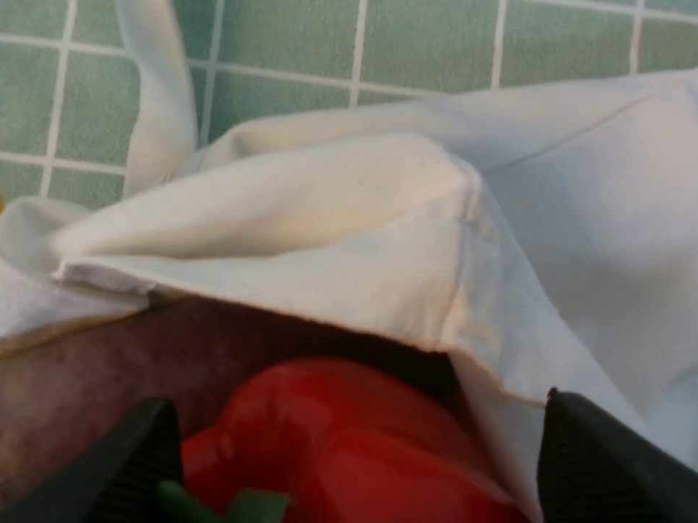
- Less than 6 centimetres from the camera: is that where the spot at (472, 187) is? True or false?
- false
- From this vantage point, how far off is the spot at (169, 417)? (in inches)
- It's about 4.3 inches away.
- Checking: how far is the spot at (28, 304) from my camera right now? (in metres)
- It's about 0.134 metres away.
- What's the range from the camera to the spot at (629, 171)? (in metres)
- Depth: 0.214 metres.
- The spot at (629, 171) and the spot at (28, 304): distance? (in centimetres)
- Around 17.9 centimetres.
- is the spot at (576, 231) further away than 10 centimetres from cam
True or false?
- true
